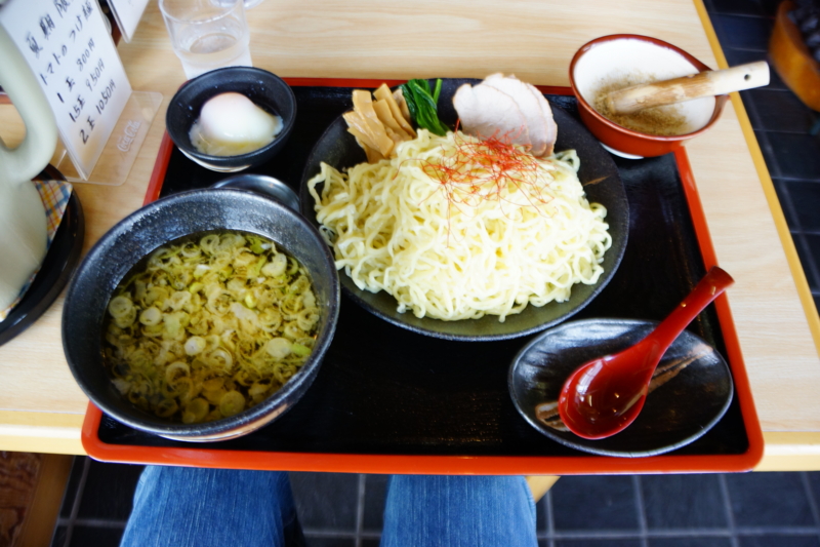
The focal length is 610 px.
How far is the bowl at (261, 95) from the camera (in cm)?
49.0
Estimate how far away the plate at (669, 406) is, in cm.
40.5
